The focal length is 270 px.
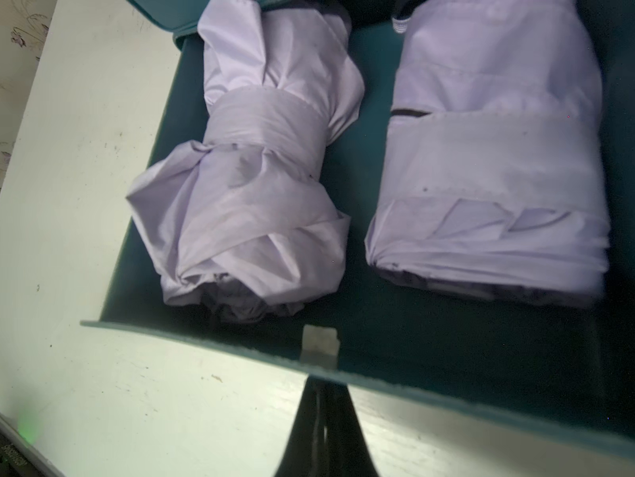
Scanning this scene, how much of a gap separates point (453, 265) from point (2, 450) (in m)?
0.43

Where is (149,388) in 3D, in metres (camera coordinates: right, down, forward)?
(-0.130, 0.108, 0.208)

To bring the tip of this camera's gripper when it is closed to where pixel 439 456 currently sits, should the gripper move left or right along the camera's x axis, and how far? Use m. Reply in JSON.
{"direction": "right", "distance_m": 0.055}

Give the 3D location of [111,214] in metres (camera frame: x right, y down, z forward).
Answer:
(-0.208, -0.023, 0.271)

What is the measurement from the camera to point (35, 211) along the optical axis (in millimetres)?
347

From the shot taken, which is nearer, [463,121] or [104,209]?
[463,121]

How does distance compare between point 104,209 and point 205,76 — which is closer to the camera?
point 205,76

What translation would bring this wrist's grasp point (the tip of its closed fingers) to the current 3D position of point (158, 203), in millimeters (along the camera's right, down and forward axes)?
(-71, -64, 22)

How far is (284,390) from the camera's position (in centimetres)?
16.1

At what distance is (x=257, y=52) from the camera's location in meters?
0.12

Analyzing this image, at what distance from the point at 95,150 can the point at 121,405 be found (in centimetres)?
25.7

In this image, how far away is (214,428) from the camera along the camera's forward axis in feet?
0.58

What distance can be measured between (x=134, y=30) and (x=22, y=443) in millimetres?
426

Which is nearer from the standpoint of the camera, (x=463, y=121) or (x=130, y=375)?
(x=463, y=121)

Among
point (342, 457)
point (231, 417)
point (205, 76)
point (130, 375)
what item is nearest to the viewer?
point (342, 457)

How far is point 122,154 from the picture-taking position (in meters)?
0.28

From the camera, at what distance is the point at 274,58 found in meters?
0.12

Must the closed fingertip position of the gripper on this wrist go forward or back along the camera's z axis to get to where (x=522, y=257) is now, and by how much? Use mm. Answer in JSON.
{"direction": "back", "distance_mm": 18}

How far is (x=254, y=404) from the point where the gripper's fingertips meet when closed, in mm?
95

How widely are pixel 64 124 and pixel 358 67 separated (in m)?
0.42

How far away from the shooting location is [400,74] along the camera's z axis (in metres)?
0.11

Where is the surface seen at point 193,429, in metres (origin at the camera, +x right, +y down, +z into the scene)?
(-0.085, 0.122, 0.184)

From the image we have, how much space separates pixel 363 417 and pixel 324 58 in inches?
6.65

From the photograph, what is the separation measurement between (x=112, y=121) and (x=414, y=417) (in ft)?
1.27

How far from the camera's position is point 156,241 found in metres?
0.11

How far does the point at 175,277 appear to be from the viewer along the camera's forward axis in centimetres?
11.2

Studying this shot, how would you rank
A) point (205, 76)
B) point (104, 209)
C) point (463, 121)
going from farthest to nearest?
1. point (104, 209)
2. point (205, 76)
3. point (463, 121)
